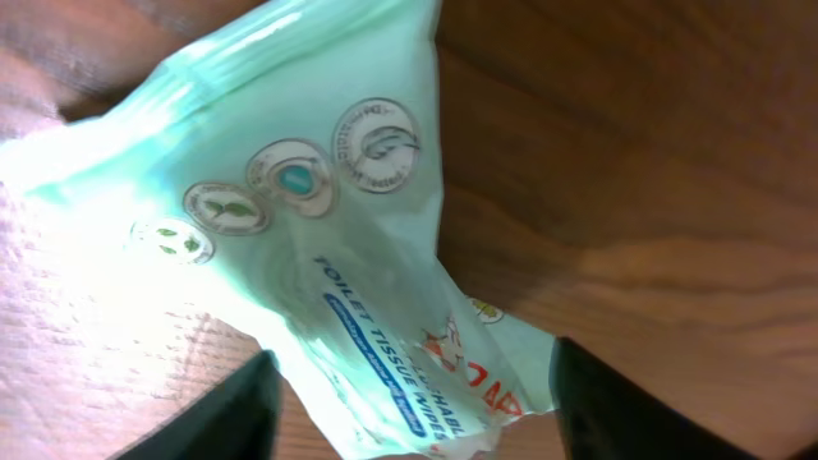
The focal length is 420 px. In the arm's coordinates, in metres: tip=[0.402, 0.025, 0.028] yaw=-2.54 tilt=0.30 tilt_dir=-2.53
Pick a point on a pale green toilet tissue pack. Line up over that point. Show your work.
Pale green toilet tissue pack: at (248, 187)
Spot straight below the gripper: (398, 364)
Gap right in the picture ≈ -0.029 m
Gap up in the picture ≈ 0.041 m
Picture right, in the arm's axes = (cos(yaw), sin(yaw)) = (cos(-2.54), sin(-2.54)) = (-0.824, -0.566)
Picture up, in the arm's axes = (-sin(yaw), cos(yaw)) = (0.566, -0.824)
Move = gap right * picture right + gap up * picture up = -0.029 * (-0.824, -0.566) + 0.041 * (0.566, -0.824) = (0.047, -0.017) m
Goal = tip + move = (0.402, 0.025) + (0.047, -0.017) = (0.449, 0.008) m
Distance to move = sqrt(0.047^2 + (-0.017)^2) = 0.050 m
Lined up before moving (within 0.02 m)? 0.050 >= 0.02, so no
